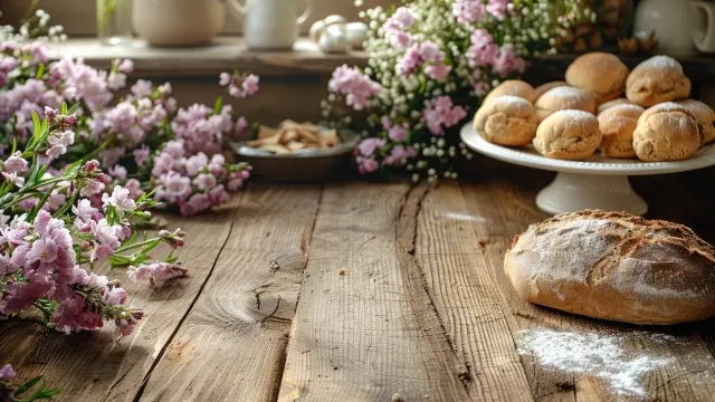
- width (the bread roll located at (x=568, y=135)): 7cm.
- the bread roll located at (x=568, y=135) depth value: 149cm.
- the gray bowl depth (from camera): 173cm.
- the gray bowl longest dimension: 14cm.
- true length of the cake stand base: 12cm.
